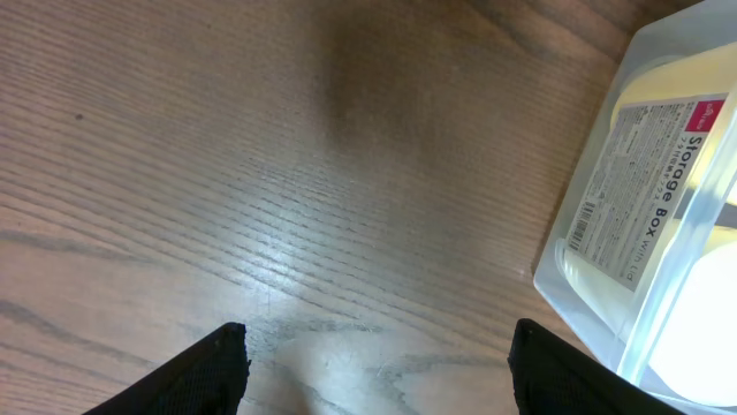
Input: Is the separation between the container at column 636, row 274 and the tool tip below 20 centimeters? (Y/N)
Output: Y.
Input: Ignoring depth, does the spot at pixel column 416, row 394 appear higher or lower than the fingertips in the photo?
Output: Lower.
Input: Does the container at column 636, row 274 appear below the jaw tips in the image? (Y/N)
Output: N.
